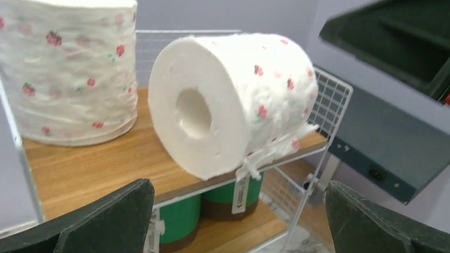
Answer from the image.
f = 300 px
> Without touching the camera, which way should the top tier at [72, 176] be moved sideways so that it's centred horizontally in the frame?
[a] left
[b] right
b
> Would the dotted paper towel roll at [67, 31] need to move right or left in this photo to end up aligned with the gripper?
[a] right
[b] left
a
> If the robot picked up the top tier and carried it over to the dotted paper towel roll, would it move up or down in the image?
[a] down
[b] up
b
